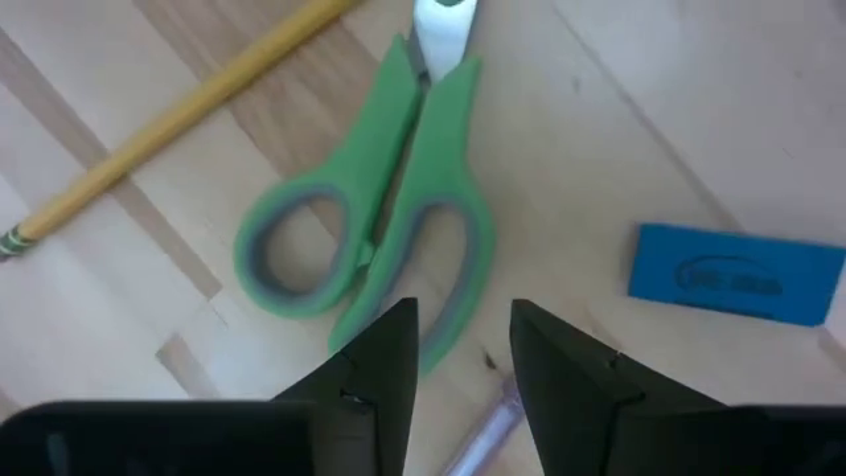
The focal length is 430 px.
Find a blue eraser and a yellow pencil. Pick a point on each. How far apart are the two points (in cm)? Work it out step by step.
Blue eraser: at (736, 273), depth ≈ 10.8 cm
Yellow pencil: at (173, 117), depth ≈ 13.8 cm
Difference in the image plane ≈ 16.7 cm
Depth difference = 13.8 - 10.8 = 3.0 cm
Total distance = sqrt(difference in the image plane^2 + depth difference^2) = sqrt(16.7^2 + 3.0^2) = 17.0 cm
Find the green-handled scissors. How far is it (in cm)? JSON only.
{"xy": [373, 224], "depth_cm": 12.7}
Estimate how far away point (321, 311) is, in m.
0.136
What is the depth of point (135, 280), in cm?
15.4
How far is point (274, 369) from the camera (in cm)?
14.9
